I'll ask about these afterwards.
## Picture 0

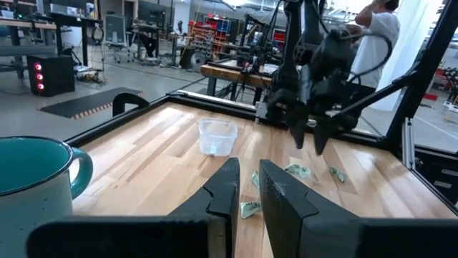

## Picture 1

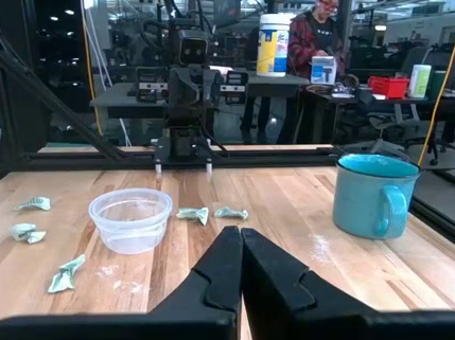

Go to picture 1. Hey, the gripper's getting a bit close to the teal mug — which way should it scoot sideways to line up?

right

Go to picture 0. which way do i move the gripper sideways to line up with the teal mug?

left

